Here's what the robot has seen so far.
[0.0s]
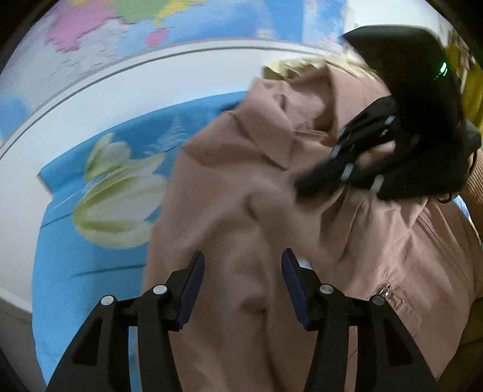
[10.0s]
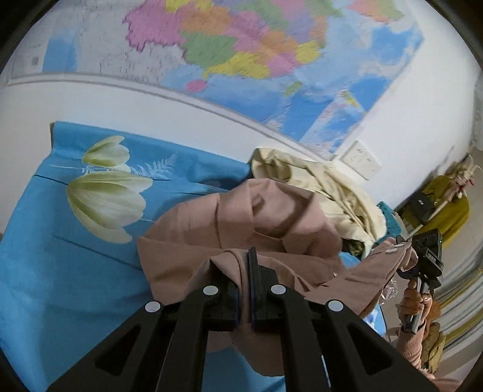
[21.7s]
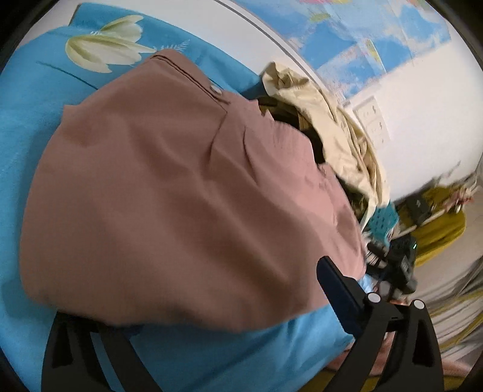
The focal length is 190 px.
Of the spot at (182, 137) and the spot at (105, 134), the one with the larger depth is the spot at (182, 137).
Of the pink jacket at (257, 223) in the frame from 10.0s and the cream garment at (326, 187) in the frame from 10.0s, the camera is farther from the cream garment.
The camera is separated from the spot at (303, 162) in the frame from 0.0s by 0.167 metres.
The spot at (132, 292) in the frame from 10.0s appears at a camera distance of 0.174 metres.
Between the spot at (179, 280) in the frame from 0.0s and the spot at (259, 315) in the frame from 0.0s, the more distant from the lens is the spot at (259, 315) in the frame from 0.0s.
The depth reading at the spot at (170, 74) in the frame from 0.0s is 0.231 metres.
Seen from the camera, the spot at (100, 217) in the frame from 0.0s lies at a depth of 0.178 metres.
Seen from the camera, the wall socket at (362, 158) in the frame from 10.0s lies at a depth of 0.533 metres.
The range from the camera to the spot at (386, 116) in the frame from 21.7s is 0.425 metres.
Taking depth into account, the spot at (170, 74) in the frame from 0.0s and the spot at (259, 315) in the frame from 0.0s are 0.334 metres apart.
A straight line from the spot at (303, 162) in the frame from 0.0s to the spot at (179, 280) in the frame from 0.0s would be 0.145 metres long.
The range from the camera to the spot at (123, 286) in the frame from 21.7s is 0.069 metres.
